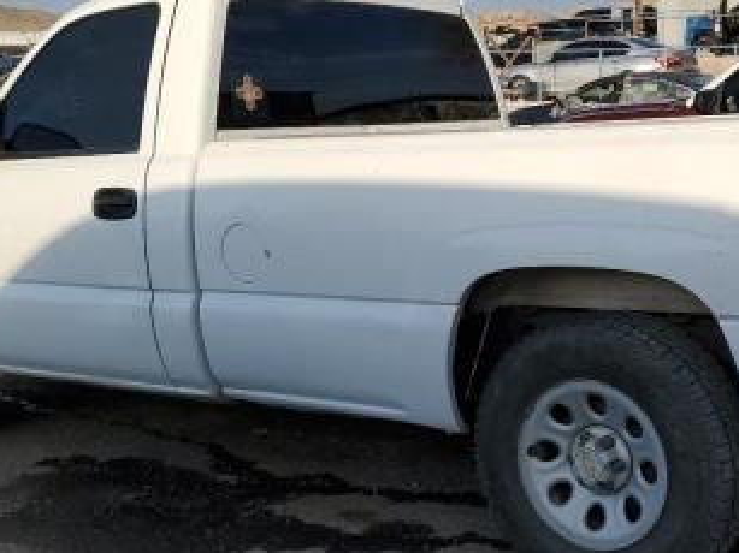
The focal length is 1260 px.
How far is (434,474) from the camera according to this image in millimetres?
5274

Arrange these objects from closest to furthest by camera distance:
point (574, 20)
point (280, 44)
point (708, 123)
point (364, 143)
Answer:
1. point (708, 123)
2. point (364, 143)
3. point (280, 44)
4. point (574, 20)

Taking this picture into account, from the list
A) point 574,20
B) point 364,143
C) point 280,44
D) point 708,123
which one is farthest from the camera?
point 574,20

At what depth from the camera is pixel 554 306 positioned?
3839 mm

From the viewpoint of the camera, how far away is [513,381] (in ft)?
12.7

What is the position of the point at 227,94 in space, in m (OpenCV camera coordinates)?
(-0.52, -0.67, 4.76)

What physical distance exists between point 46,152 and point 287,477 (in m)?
1.64

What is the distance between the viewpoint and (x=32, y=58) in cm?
543

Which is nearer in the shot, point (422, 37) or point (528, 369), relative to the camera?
point (528, 369)

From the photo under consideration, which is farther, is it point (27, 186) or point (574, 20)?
point (574, 20)

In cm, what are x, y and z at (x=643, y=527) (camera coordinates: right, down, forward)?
(83, 77, 374)

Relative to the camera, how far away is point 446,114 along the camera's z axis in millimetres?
5533

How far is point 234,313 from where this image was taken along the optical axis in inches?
176

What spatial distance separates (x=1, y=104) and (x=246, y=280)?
1707 mm

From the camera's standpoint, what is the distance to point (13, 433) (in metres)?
6.26

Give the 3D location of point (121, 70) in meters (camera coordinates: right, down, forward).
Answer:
(-0.94, -0.79, 5.01)

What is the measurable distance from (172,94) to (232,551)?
1678 mm

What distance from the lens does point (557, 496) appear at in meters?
3.95

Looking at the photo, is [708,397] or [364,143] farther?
[364,143]

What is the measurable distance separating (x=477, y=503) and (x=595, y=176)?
1.80 meters

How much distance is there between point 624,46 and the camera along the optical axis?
3002cm

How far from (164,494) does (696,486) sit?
8.11 ft

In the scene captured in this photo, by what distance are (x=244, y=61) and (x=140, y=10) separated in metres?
0.48
